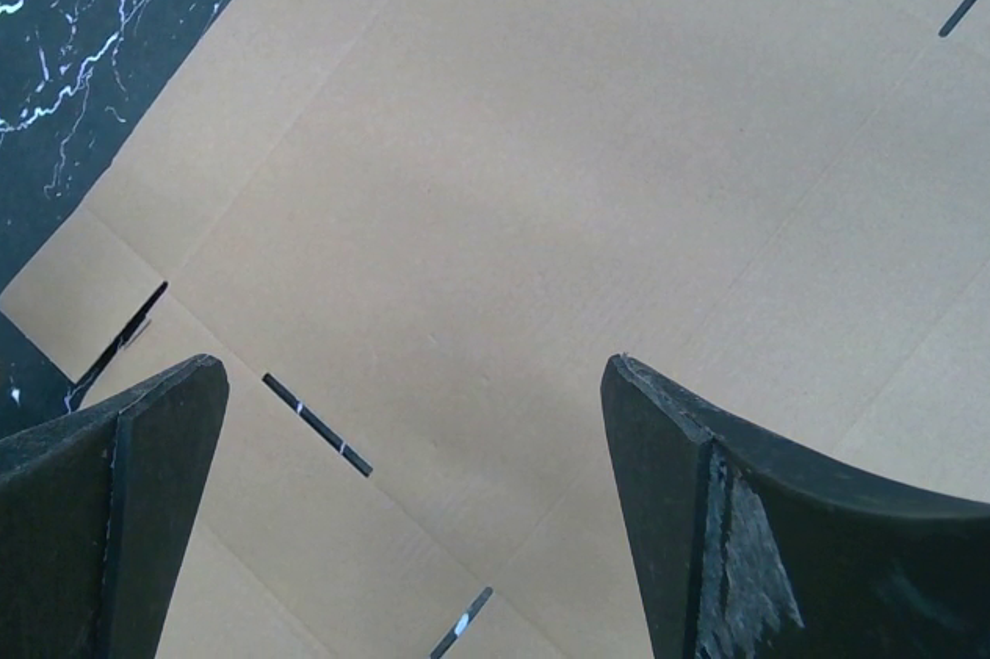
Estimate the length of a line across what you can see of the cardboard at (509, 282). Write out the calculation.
Real size ~ 39.0 cm
Edges: (13, 282), (979, 282)
Apparent size = 979 - 13 = 966 px
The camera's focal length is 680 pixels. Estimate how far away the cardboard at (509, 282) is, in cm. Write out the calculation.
Depth = focal length * real size / apparent size = 680 * 39.0 / 966 = 27.5 cm
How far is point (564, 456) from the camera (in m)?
0.249
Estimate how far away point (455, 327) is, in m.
0.264
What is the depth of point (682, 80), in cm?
25.7
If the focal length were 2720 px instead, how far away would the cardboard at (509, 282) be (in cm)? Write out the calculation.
Depth = focal length * real size / apparent size = 2720 * 39.0 / 966 = 109.8 cm
